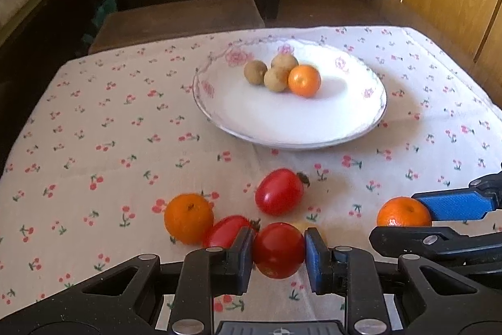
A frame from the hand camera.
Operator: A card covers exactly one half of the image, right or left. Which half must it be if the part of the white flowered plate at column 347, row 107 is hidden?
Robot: Right
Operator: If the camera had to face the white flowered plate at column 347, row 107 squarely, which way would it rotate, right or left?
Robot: Right
